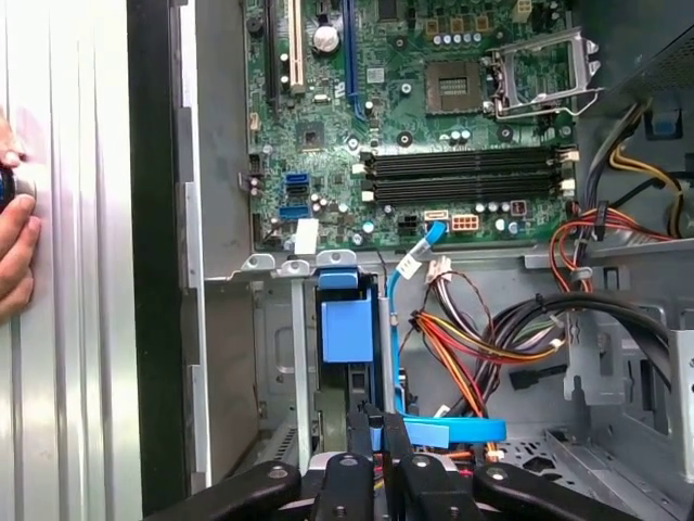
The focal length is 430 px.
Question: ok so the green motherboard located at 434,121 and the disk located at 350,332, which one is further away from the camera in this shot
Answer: My answer is the green motherboard.

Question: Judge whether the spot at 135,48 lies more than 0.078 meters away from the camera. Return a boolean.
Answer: True

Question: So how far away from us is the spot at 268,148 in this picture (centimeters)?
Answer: Roughly 33 centimeters.

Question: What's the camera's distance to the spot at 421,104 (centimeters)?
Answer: It's roughly 33 centimeters from the lens.

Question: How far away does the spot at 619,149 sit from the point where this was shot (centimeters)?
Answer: Roughly 30 centimeters.

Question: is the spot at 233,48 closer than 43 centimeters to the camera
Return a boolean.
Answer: True

